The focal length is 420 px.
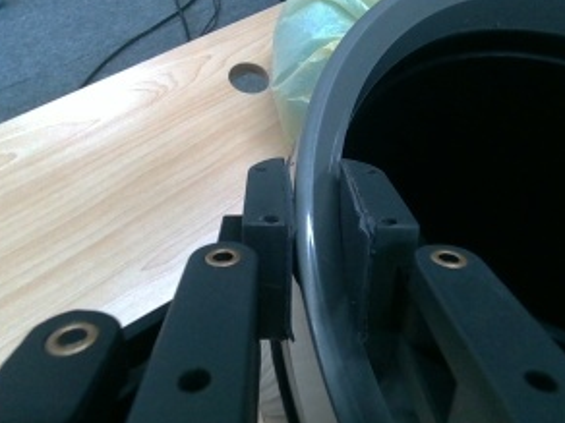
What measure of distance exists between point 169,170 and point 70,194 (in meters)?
0.093

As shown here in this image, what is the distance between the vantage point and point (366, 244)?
0.080 meters

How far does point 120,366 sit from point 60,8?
1604mm

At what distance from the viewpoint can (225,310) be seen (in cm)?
6.4

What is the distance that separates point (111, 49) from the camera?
1.302 meters

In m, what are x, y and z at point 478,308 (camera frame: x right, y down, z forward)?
(0.030, 0.015, 0.063)

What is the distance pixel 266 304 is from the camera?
0.087m

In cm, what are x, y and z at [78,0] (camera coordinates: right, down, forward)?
(-66.9, -69.2, 137.2)

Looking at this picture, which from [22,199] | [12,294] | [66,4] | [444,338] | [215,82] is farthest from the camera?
[66,4]

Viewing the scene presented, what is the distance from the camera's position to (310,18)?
0.402 meters

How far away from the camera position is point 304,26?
15.76 inches

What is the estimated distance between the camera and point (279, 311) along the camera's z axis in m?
0.088

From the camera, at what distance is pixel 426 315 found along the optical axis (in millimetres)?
69

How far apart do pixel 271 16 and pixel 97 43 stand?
970mm

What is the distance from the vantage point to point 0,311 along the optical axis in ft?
1.114

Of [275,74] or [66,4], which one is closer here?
[275,74]

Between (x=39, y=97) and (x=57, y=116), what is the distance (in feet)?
2.948

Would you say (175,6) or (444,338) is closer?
(444,338)

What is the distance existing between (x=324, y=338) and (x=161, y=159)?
37.8 cm

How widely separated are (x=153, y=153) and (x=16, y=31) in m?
1.179

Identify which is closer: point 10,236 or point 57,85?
point 10,236

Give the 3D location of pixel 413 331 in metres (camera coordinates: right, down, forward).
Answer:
(0.024, 0.022, 0.077)

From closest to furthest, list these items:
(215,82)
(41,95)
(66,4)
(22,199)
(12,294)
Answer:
(12,294), (22,199), (215,82), (41,95), (66,4)
